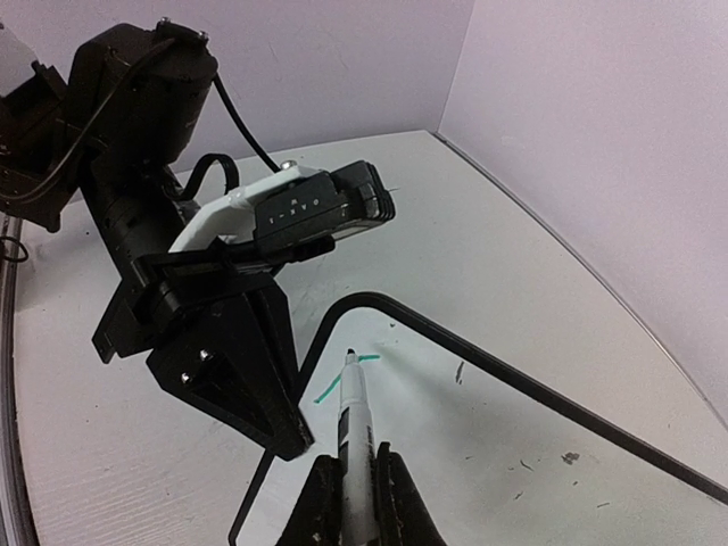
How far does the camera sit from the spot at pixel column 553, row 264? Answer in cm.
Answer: 49.5 cm
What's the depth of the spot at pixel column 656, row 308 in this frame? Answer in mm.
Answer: 453 mm
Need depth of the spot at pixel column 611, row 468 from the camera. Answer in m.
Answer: 0.116 m
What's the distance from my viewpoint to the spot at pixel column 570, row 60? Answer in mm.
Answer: 462 mm
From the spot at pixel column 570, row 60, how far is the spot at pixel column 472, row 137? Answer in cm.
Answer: 25.4 cm
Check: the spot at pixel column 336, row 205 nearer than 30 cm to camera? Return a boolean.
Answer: true
